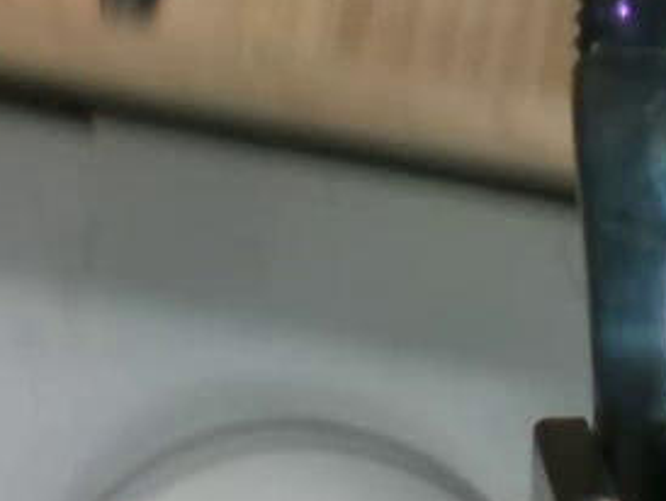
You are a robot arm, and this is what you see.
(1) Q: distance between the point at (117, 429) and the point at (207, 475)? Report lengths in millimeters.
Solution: 35mm
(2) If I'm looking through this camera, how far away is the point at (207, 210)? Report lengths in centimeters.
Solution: 50.1cm
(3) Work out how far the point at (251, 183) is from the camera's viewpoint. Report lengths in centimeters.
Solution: 49.9cm
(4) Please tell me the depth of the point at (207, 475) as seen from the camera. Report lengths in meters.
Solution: 0.492m
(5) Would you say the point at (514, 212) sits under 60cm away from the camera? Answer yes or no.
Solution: yes
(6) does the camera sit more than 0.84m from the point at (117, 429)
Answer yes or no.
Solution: no
